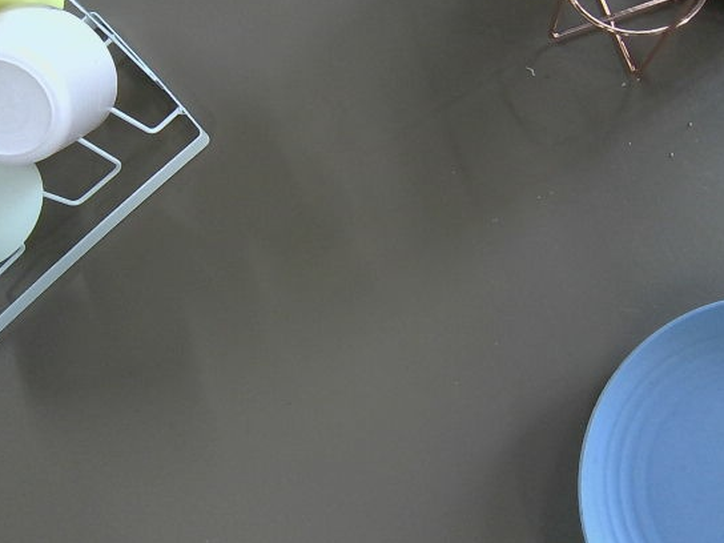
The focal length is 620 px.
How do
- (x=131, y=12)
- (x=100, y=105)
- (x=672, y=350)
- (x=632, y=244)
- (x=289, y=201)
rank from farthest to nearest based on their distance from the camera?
(x=131, y=12)
(x=289, y=201)
(x=632, y=244)
(x=672, y=350)
(x=100, y=105)

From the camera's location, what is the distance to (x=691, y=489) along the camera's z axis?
365 millimetres

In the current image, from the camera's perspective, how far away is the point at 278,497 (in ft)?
1.300

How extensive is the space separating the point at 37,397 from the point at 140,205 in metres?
0.147

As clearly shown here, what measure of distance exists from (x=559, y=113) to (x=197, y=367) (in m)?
0.293

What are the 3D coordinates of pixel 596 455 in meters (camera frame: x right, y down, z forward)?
(0.136, 0.107, 0.358)

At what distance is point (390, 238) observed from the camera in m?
0.410

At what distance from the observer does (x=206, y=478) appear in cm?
40.3

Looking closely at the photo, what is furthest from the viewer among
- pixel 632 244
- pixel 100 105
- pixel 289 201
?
pixel 289 201

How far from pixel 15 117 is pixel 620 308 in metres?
0.350

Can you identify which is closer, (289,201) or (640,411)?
(640,411)

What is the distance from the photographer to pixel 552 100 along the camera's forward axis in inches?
16.09

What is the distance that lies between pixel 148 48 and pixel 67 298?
18.8 cm

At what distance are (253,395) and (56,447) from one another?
0.138 metres

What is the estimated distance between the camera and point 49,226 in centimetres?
43.9

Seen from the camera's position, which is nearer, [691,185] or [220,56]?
[691,185]

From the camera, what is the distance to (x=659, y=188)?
39.2cm

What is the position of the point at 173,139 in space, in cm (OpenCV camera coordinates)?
(-13.2, -9.3, 43.6)

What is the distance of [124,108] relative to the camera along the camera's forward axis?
44.4cm

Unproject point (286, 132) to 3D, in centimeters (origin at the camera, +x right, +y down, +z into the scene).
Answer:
(-5.2, -9.6, 42.9)

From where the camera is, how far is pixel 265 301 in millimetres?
415

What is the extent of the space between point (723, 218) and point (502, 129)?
0.150 metres

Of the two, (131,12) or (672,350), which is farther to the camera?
(131,12)
